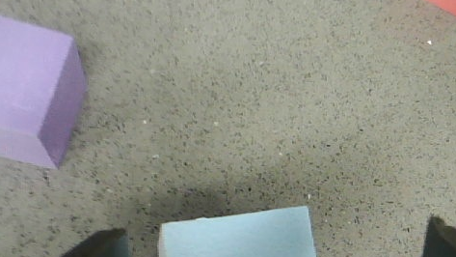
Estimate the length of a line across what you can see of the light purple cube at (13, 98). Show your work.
Real size: about 7.9 cm
Endpoints: (0, 156), (31, 25)
Size in the image = sqrt((31 - 0)^2 + (156 - 25)^2) = 135 px
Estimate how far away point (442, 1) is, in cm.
40.9
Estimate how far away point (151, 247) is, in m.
0.29
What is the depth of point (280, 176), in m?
0.33
